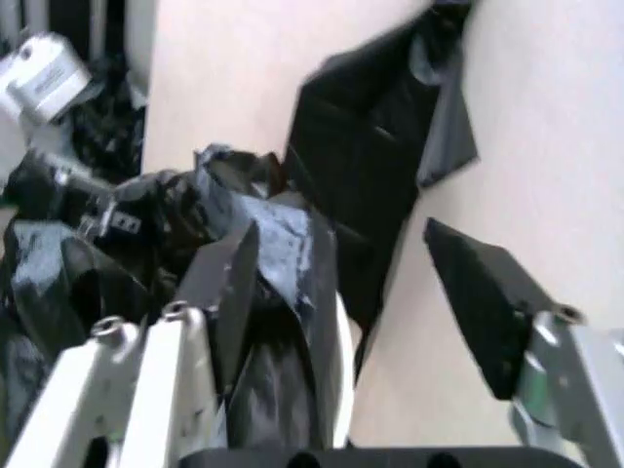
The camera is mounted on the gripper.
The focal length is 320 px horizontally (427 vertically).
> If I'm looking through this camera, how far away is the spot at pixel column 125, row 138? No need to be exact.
Approximately 36 inches
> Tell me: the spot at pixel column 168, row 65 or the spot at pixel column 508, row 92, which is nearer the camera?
The spot at pixel column 508, row 92
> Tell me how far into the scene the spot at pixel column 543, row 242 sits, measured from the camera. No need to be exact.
Approximately 14 inches
